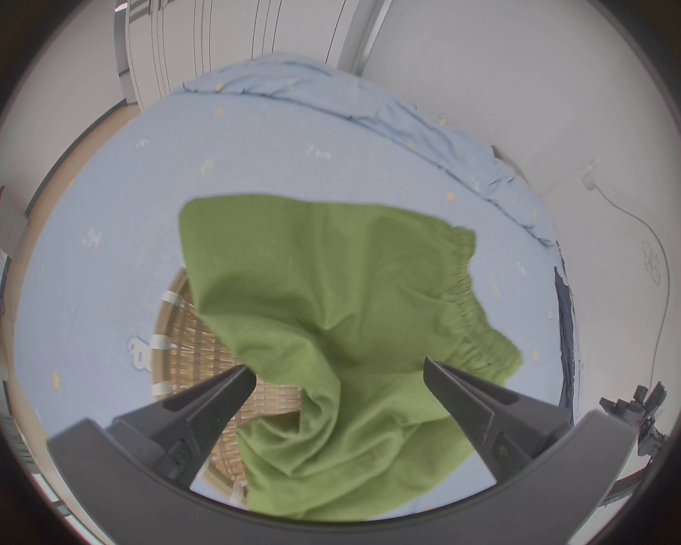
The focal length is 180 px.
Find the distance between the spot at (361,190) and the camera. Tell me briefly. It's 301 millimetres away.
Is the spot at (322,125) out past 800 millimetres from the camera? no
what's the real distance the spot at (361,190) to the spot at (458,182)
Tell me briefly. ~356 millimetres
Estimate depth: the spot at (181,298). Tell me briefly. It's about 102 millimetres away.
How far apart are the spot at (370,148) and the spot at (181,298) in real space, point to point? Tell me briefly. Looks like 442 millimetres.
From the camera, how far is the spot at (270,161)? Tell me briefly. 276 millimetres or so.
